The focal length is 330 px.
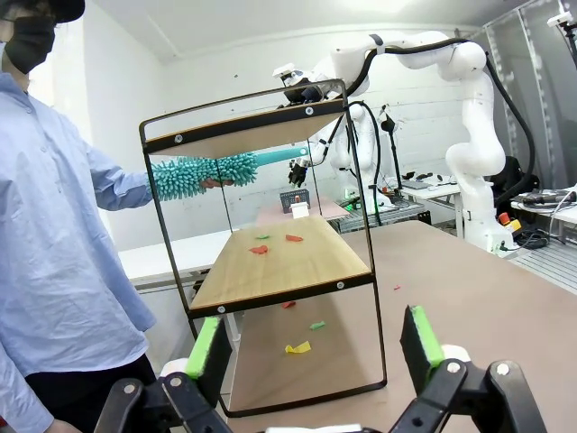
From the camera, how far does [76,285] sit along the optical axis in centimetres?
44.1

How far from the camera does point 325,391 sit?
0.38 meters

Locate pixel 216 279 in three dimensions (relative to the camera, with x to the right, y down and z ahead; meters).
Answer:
(-0.092, 0.073, 0.404)

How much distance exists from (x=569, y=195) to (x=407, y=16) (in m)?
3.41

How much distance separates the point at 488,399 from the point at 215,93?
12.520 ft

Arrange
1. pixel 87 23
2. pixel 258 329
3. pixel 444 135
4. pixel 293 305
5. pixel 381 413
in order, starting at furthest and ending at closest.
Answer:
pixel 444 135
pixel 87 23
pixel 293 305
pixel 258 329
pixel 381 413

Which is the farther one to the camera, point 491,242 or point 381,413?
point 491,242

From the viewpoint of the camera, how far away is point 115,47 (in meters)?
2.17

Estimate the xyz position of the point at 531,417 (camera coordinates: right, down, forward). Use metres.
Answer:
(0.067, 0.054, 0.060)

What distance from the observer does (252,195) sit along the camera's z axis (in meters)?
3.60

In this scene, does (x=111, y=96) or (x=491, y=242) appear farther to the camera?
(x=111, y=96)

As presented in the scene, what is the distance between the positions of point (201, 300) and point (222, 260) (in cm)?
14.8

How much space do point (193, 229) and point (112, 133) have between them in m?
1.73

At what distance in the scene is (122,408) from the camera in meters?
0.08

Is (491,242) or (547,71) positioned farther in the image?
(547,71)

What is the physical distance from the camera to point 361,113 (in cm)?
198.0

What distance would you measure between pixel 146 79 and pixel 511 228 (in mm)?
3234

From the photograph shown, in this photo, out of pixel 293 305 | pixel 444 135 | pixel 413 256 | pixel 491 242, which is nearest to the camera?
pixel 293 305

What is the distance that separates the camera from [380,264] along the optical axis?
780 mm

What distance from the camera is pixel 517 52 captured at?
2.89m

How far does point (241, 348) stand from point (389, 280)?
35.3 cm

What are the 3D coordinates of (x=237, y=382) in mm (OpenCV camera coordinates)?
(-75, 232, 431)

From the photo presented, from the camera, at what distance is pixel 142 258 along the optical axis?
142.0 centimetres
